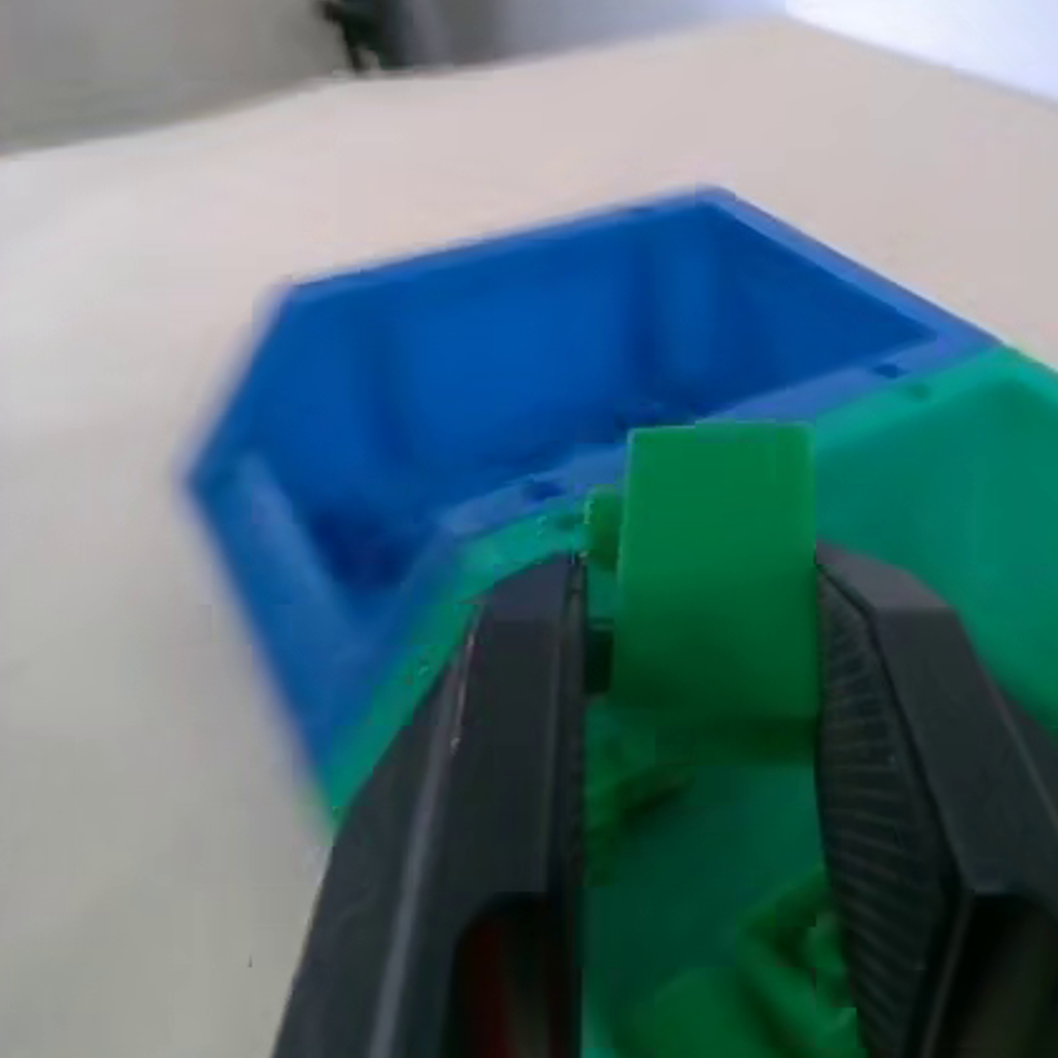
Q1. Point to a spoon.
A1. No spoon visible

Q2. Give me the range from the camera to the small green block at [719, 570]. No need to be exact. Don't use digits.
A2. Ninety millimetres

